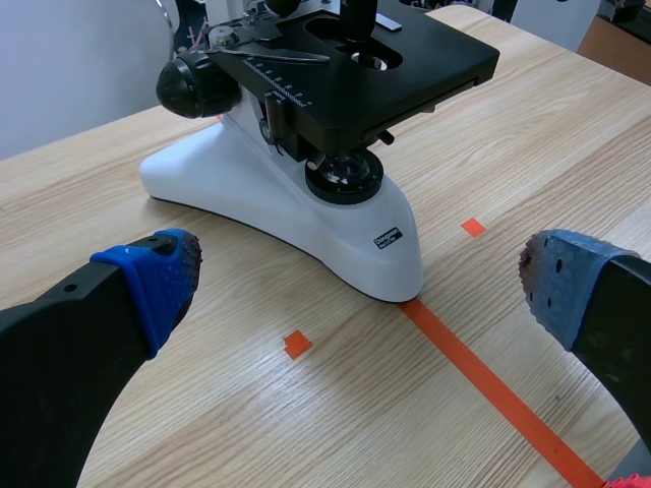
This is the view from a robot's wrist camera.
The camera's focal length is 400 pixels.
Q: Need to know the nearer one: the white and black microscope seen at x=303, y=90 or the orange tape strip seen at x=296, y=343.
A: white and black microscope
